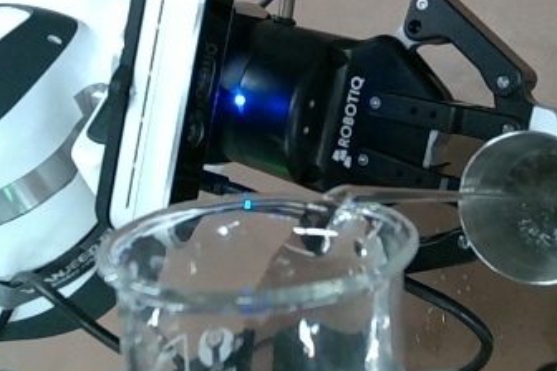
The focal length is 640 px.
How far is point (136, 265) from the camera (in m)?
0.136
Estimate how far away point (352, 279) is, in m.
0.110
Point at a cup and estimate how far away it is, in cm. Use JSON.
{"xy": [257, 302], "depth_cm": 10.7}
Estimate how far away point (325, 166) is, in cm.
25.9
